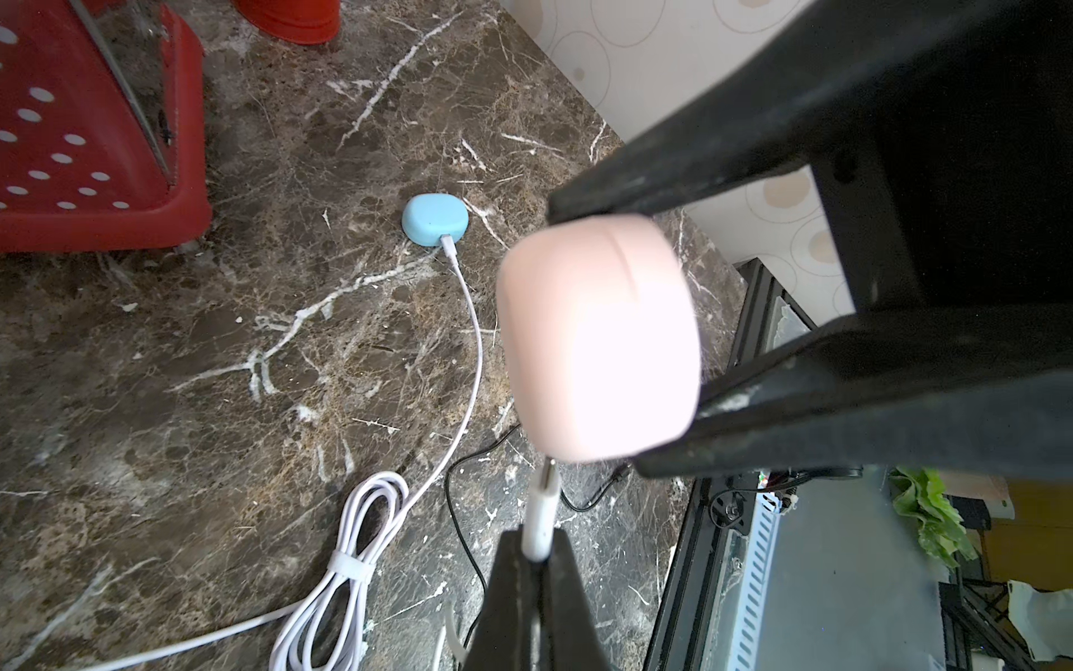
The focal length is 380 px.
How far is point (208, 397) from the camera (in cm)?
24.3
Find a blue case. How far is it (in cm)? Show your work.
Location: (436, 218)
Edge pixels: (401, 220), (468, 220)
Size in the image = 468 - 401 = 67 px
Physical size ≈ 5.9 cm
Distance = focal length * physical size / size in the image = 380 * 5.9 / 67 = 33.5 cm
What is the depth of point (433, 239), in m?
0.34
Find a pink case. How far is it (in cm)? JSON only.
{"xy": [597, 338], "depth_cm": 5.4}
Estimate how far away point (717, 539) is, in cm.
40.6
